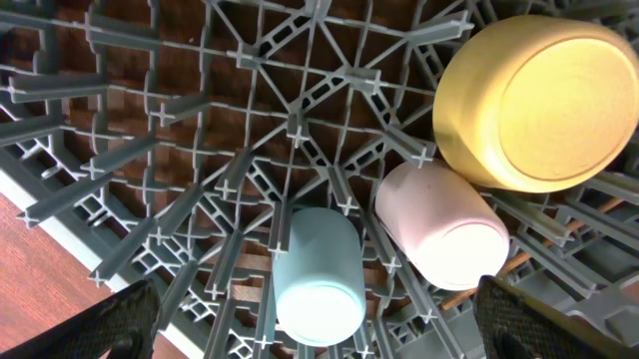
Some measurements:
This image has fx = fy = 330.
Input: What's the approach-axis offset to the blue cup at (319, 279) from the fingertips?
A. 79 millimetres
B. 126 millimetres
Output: A
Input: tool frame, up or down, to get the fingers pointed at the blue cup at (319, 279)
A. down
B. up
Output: A
